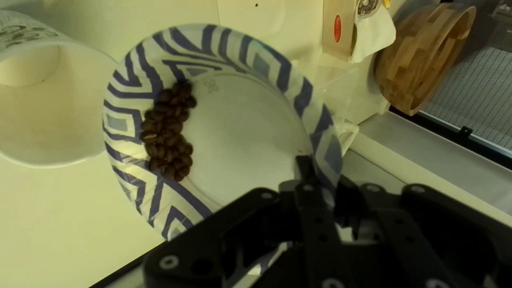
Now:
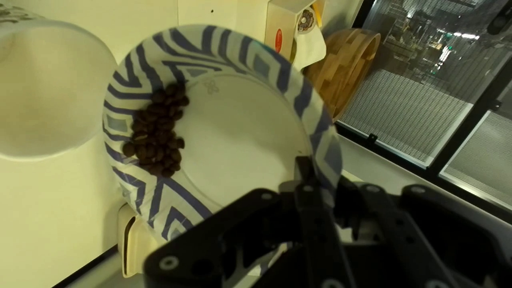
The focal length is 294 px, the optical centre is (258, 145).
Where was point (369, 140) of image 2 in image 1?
[460, 134]
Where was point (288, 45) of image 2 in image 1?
[348, 31]
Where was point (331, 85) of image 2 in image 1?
[407, 72]
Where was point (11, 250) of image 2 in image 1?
[82, 234]
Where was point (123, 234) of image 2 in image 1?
hidden
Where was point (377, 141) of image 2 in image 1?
[472, 135]
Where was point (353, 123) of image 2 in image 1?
[440, 113]
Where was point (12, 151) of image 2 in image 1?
[36, 159]
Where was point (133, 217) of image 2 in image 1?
hidden
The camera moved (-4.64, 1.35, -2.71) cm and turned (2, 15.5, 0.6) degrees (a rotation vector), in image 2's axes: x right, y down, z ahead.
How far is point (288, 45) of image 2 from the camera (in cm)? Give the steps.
Match in image 1: (348, 31)
Lens distortion: small
With the camera's turn undone = (348, 31) rotated by (-2, -15.5, -0.6) degrees = (264, 47)
Parallax in x = 264 - 288 = -24 px
Pixels from centre = 264 - 258 = 6 px
Depth = (focal length × move right - pixels from centre × move ahead) / parallax = (294 × (-4.64) - 6 × (-2.71)) / (-24) = (-1364.16 - (-16.26)) / (-24) = -1347.9 / (-24) = 56.2 cm
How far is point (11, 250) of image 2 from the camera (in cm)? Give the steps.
Match in image 1: (82, 234)
Lens distortion: small
With the camera's turn undone = (82, 234) rotated by (-2, -15.5, -0.6) degrees = (-53, 272)
Parallax in x = -53 - 11 = -64 px
Pixels from centre = -53 - 258 = -311 px
Depth = (focal length × move right - pixels from centre × move ahead) / parallax = (294 × (-4.64) - (-311) × (-2.71)) / (-64) = (-1364.16 - 842.81) / (-64) = -2206.97 / (-64) = 34.5 cm
